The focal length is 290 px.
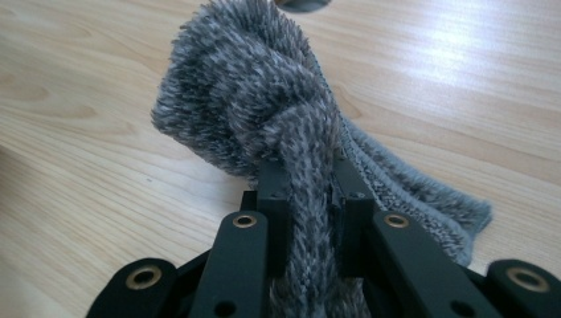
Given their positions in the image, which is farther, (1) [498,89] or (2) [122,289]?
(1) [498,89]

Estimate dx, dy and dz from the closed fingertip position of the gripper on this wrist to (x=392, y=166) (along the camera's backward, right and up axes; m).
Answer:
(-0.027, 0.046, 0.003)

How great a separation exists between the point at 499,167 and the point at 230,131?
13.5 centimetres

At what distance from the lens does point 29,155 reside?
181mm

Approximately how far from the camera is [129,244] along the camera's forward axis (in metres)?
0.145

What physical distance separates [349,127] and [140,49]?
0.173 metres

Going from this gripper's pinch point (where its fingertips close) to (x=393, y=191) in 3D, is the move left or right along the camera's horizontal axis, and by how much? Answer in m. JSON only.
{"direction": "right", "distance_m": 0.041}

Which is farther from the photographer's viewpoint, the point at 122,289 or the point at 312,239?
the point at 312,239

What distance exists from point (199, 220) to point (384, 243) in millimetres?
107

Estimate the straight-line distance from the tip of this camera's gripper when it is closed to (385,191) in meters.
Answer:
0.040

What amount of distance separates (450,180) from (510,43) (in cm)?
11.4

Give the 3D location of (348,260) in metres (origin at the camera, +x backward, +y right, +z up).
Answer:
(-0.079, 0.019, -0.028)

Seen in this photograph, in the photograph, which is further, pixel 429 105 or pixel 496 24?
pixel 496 24

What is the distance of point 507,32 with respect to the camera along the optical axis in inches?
7.48

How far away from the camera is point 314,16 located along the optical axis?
219 millimetres

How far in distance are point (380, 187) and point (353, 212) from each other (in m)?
0.057

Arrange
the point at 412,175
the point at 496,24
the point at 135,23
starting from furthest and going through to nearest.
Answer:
the point at 135,23 → the point at 496,24 → the point at 412,175

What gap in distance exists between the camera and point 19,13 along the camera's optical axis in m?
0.268

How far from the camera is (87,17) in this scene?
252 millimetres

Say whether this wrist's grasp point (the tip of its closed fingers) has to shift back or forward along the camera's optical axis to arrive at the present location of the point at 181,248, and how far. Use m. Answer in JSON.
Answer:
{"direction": "forward", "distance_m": 0.029}

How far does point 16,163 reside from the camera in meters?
0.179

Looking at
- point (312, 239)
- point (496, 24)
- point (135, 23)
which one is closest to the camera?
point (312, 239)

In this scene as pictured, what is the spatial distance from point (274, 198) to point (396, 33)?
0.585 feet

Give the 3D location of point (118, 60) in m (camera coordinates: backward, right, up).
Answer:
(-0.219, -0.124, 0.075)

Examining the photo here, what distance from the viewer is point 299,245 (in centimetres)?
7.9

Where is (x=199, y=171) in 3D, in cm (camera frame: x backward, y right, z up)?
(-16.2, -4.5, -0.7)

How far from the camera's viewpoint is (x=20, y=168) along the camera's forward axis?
177mm
